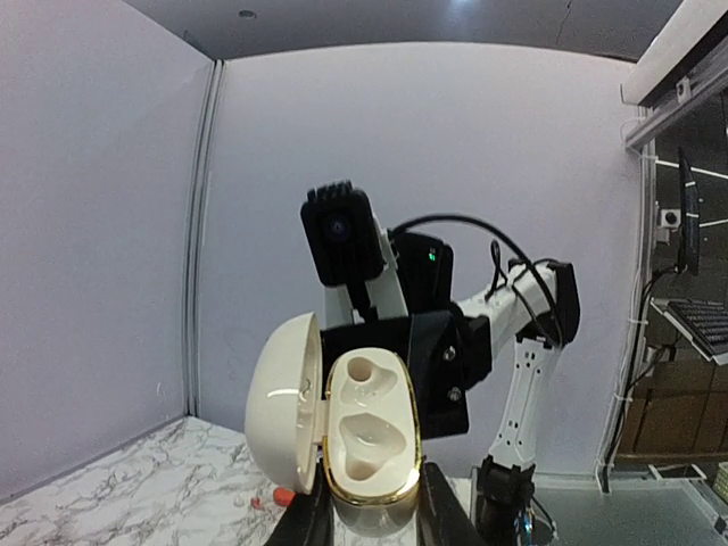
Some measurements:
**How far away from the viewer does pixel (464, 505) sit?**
612 mm

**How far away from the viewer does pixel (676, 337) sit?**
625 mm

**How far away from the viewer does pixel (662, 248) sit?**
609 mm

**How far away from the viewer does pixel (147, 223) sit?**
754 mm

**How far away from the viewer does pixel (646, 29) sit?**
1611 mm

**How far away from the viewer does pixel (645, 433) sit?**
2069 mm

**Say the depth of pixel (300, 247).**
836 mm

